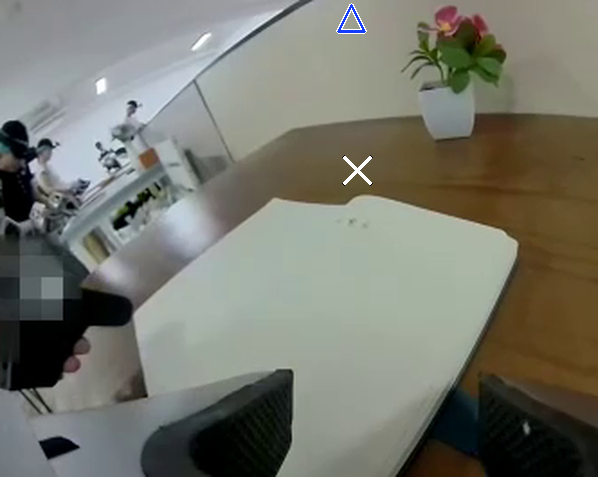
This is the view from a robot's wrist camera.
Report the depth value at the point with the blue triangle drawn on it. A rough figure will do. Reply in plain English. It's 399 mm away.
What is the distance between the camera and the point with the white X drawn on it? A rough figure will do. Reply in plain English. Close to 323 mm.
